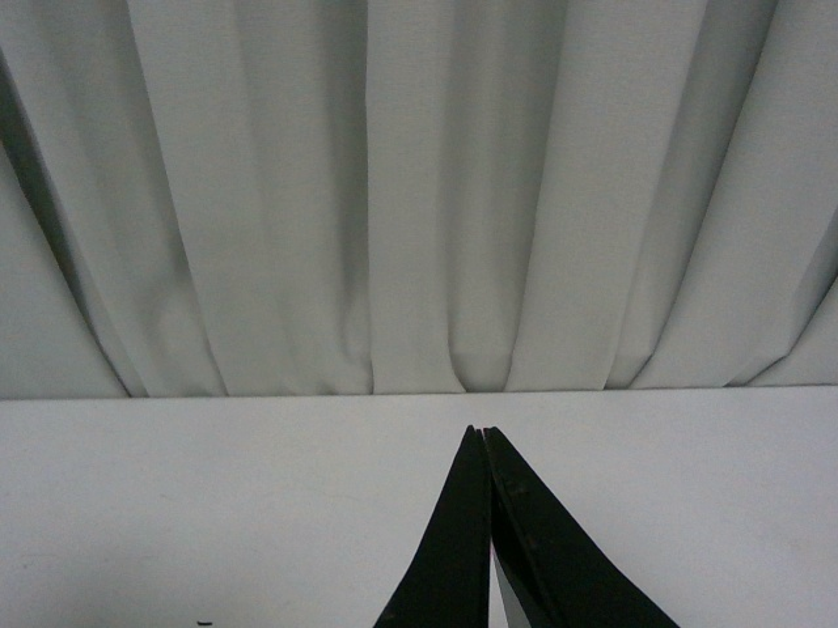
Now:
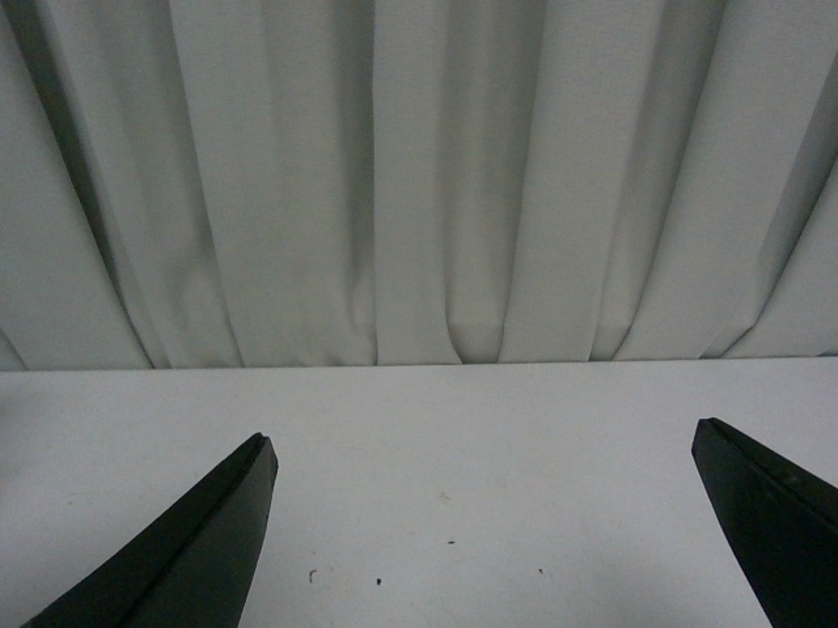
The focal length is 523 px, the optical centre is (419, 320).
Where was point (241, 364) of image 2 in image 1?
[225, 393]
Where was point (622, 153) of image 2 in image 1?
[652, 171]
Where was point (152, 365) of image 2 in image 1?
[129, 395]
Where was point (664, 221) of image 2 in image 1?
[694, 243]
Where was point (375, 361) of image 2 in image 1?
[370, 390]
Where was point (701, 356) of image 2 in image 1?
[726, 384]
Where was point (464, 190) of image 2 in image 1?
[470, 209]
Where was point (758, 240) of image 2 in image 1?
[800, 265]
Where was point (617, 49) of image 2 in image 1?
[651, 51]
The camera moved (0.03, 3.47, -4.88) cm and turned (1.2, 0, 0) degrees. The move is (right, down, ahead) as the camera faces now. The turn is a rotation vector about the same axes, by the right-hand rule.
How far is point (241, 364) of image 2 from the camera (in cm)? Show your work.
Match in image 1: (225, 393)
Lens distortion: small
Corrected for the turn = (225, 393) rotated by (-1.2, 0, 0) degrees = (224, 404)
Shift in y = 404 - 364 = 40 px
Pixels from centre = 404 - 320 = 84 px
Depth = (focal length × move down - pixels from centre × move ahead) / shift = (523 × 3.47 - 84 × (-4.88)) / 40 = (1814.81 - (-409.92)) / 40 = 2224.73 / 40 = 55.6 cm
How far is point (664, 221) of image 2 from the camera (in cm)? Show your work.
Match in image 1: (694, 243)
Lens distortion: small
Corrected for the turn = (694, 243) rotated by (-1.2, 0, 0) degrees = (693, 254)
Shift in y = 254 - 221 = 33 px
Pixels from centre = 254 - 320 = -66 px
Depth = (focal length × move down - pixels from centre × move ahead) / shift = (523 × 3.47 - (-66) × (-4.88)) / 33 = (1814.81 - 322.08) / 33 = 1492.73 / 33 = 45.2 cm
